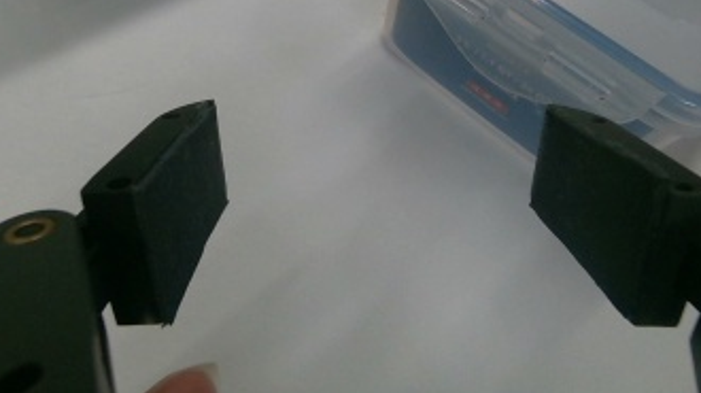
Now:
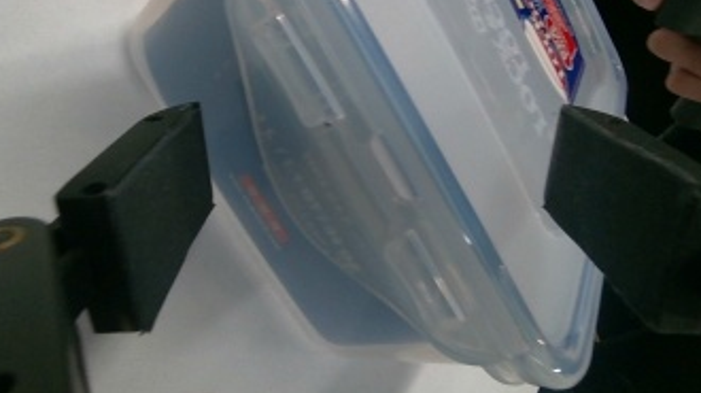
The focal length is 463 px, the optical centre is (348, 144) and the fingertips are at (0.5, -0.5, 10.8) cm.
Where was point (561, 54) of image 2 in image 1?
out of view
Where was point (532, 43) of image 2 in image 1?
out of view
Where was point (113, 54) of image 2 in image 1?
[379, 51]
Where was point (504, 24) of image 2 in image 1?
out of view
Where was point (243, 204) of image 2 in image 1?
[474, 100]
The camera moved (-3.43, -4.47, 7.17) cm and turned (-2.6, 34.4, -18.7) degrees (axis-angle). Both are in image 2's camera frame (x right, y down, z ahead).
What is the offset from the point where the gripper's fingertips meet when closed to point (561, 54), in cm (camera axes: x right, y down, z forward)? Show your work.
Match in image 1: out of view, so can't triangulate
Depth by eye ≈ 14.4 cm
Right of the camera = (x - centre x) * depth / focal length = (561 - 348) * 14.4 / 463 = 6.6 cm
Down from the camera = (y - centre y) * depth / focal length = (54 - 144) * 14.4 / 463 = -2.8 cm
From the fingertips = (right, down, depth) - fingertips = (6.6, -2.8, 14.4) - (0.5, -0.5, 10.8) = (6.1, -2.3, 3.6) cm
Would the fingertips close on that exact spot? no
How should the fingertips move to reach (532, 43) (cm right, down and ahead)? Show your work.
Match in image 1: out of view, so can't triangulate
Depth by eye ≈ 12.6 cm
Right of the camera = (x - centre x) * depth / focal length = (532 - 348) * 12.6 / 463 = 5.0 cm
Down from the camera = (y - centre y) * depth / focal length = (43 - 144) * 12.6 / 463 = -2.7 cm
From the fingertips = (right, down, depth) - fingertips = (5.0, -2.7, 12.6) - (0.5, -0.5, 10.8) = (4.5, -2.2, 1.8) cm
Would the fingertips close on that exact spot? no
